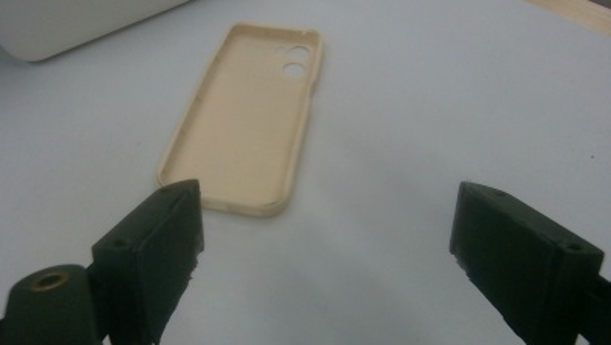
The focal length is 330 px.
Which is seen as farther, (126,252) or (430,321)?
(430,321)

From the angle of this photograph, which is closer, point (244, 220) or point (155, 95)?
point (244, 220)

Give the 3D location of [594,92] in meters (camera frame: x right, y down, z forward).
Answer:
(0.220, -0.061, 0.258)

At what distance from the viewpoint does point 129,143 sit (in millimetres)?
220

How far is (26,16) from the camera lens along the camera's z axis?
0.231m

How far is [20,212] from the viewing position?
19.1 cm

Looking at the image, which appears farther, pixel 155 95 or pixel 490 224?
pixel 155 95

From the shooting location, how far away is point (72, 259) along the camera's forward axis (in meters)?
0.177

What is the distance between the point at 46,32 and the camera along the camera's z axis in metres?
0.245

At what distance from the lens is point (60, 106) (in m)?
0.236

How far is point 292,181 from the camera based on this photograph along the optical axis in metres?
0.205

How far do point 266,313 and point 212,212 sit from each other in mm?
66

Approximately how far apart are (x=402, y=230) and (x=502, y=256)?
11.4 cm

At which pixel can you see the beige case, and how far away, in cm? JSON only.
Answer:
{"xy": [254, 118], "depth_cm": 23.4}

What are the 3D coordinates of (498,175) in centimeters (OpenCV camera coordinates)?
(12.2, 0.2, 21.4)

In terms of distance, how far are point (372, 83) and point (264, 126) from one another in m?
0.091

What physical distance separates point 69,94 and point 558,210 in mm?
339

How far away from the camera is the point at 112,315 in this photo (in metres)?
0.065
